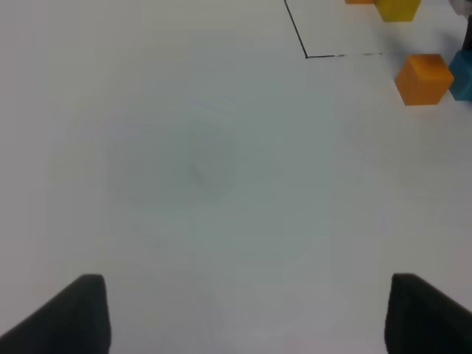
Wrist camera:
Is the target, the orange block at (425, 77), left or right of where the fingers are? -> To reach the orange block at (425, 77), the hand has to go right.
